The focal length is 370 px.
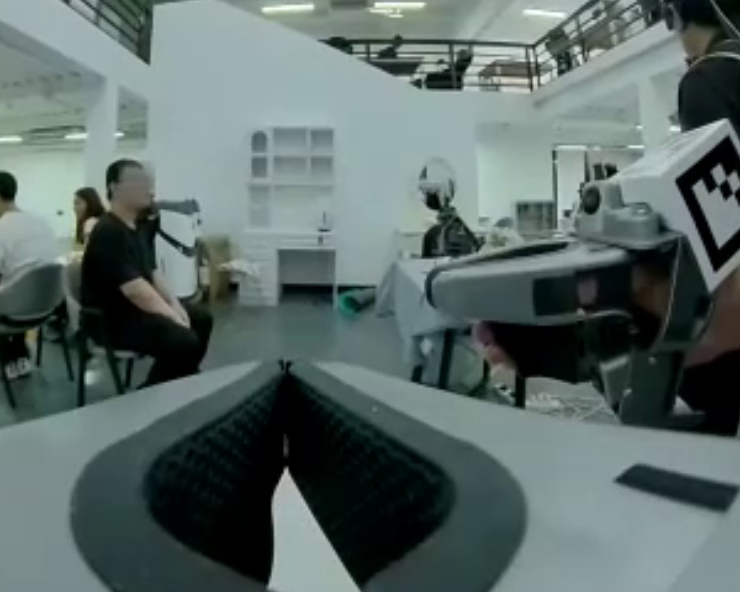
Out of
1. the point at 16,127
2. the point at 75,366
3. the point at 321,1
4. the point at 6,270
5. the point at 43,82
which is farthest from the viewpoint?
the point at 321,1

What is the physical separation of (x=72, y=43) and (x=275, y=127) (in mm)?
2553

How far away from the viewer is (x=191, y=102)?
13.122ft

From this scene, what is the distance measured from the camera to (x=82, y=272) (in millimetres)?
1563

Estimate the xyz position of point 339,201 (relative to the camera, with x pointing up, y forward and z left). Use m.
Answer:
(1.178, 4.611, 0.367)

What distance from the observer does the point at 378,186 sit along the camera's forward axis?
4684 mm

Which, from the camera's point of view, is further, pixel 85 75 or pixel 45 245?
pixel 85 75

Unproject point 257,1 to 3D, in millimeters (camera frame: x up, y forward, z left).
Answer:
(7380, 7177, 2603)

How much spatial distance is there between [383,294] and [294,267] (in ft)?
8.306

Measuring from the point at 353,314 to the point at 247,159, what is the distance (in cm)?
231.0

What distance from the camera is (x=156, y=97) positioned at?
3.927m

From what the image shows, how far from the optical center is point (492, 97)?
6153 mm

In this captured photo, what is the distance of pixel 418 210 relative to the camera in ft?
15.958

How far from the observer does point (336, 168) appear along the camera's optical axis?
14.827ft

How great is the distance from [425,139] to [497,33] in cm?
727.8

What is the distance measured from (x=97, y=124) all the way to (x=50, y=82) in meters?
1.498

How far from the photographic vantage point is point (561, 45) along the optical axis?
18.106 ft

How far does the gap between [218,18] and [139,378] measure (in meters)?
4.575

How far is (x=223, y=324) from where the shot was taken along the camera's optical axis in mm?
3581

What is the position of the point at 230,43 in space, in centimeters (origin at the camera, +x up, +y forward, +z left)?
(327.7, 388.9, 175.3)

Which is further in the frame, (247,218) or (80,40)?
(247,218)

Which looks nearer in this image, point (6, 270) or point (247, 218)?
point (6, 270)

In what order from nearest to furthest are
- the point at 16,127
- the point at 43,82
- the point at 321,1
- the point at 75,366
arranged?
the point at 75,366, the point at 43,82, the point at 16,127, the point at 321,1
